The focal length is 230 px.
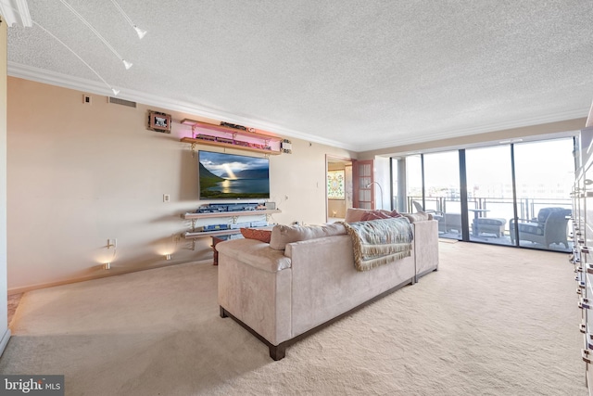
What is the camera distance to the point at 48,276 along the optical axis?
279 cm

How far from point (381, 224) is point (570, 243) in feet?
15.3

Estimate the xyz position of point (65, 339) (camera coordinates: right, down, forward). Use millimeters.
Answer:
(-1753, 1075, 1750)

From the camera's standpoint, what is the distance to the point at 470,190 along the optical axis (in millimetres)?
5477

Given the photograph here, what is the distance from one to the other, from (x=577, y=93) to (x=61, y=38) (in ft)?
20.5

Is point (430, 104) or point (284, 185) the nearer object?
point (430, 104)

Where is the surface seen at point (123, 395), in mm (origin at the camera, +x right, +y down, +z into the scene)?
(-941, 1075, 1257)

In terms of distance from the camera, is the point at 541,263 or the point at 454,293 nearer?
the point at 454,293

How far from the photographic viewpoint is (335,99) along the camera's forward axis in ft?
11.6

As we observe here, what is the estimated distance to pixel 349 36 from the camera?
2.11 m

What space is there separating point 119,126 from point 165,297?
244 centimetres

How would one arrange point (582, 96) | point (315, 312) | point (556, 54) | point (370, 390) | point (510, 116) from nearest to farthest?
point (370, 390) < point (315, 312) < point (556, 54) < point (582, 96) < point (510, 116)

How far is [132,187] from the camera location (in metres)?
3.31

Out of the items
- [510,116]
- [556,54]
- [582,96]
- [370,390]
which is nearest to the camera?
[370,390]

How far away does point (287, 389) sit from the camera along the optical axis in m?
1.30

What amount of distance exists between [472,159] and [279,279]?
594cm

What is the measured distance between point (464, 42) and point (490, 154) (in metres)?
4.18

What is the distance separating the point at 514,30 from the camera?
2.01 metres

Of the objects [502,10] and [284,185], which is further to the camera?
[284,185]

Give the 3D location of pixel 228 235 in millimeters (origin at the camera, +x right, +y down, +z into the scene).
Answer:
(-1149, 625, 3895)

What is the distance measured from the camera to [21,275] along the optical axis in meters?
2.66

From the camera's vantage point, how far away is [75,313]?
214cm

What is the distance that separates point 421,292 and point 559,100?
3.73m
